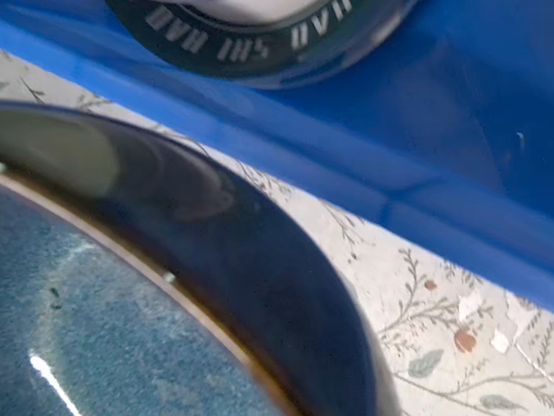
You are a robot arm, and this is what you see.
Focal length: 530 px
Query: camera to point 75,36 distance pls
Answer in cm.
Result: 28.1 centimetres
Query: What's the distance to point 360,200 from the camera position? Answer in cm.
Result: 18.5 centimetres
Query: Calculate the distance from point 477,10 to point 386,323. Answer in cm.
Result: 16.1 centimetres
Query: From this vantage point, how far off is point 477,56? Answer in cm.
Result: 24.3 centimetres
